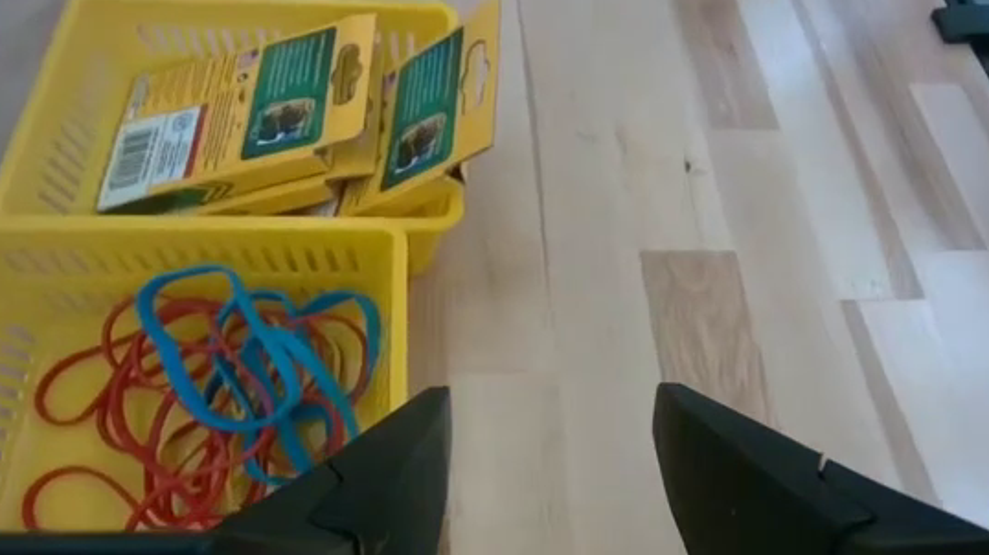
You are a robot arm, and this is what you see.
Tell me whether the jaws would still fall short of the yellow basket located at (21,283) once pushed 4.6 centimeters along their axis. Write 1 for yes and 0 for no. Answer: 1
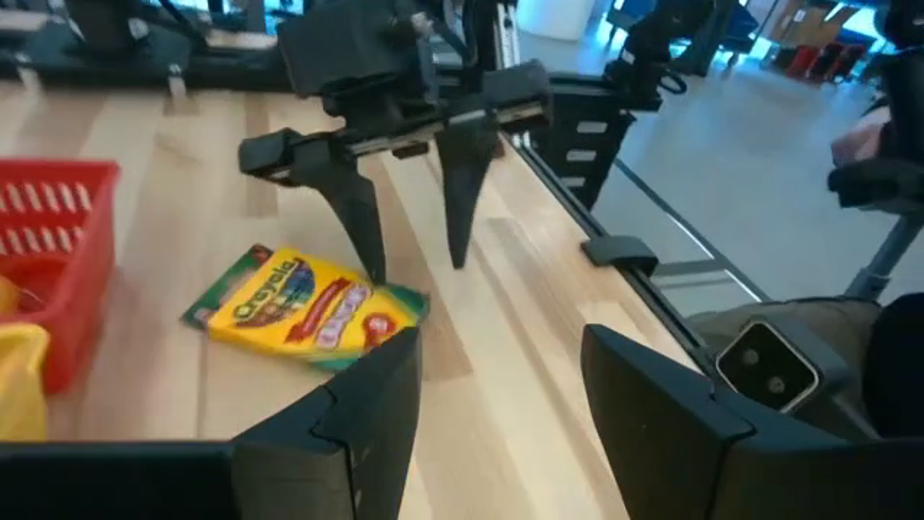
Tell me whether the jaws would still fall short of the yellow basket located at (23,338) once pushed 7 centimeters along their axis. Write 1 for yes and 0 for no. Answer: 0
